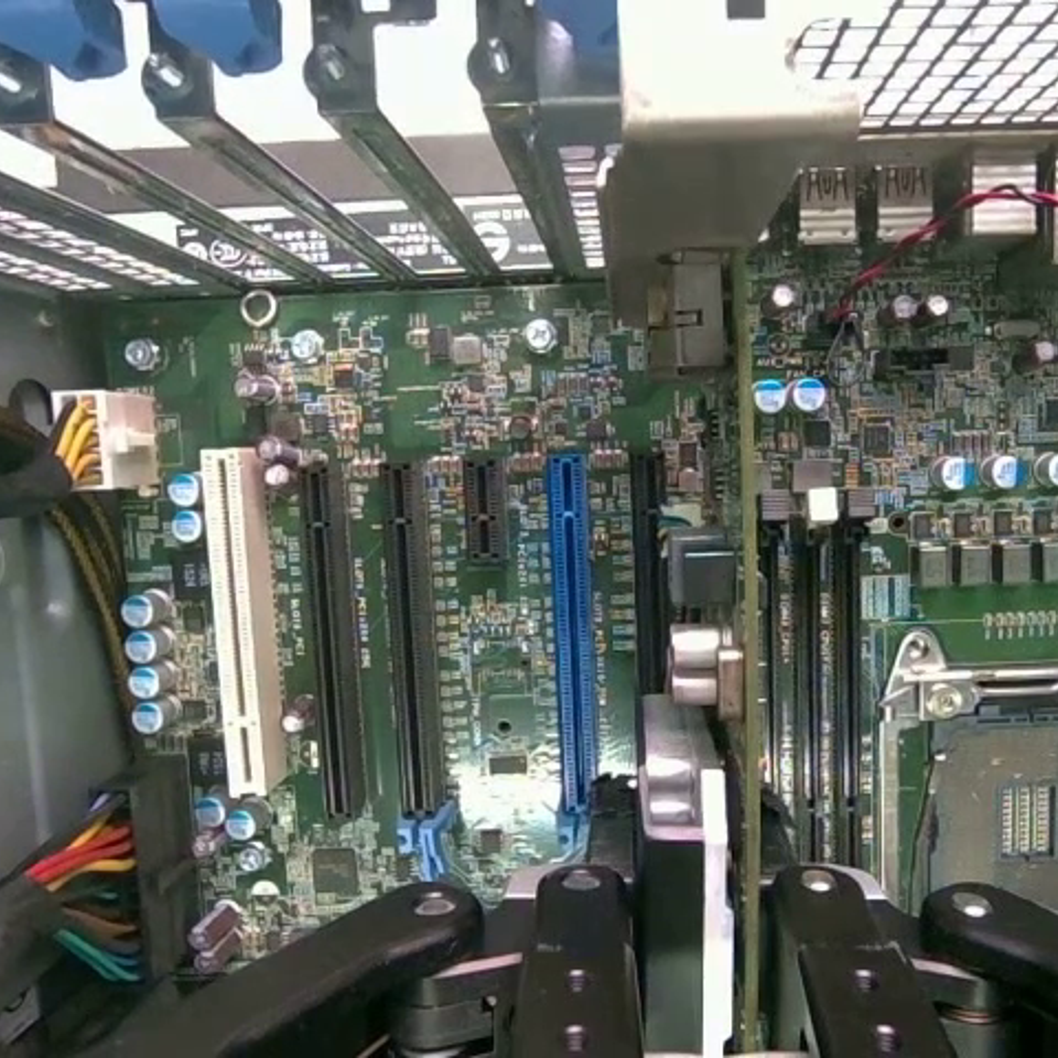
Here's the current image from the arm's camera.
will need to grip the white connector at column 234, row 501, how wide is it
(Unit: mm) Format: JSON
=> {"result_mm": 13}
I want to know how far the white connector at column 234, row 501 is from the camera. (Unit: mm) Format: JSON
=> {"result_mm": 205}
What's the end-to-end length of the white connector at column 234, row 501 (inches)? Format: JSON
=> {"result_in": 3.3}
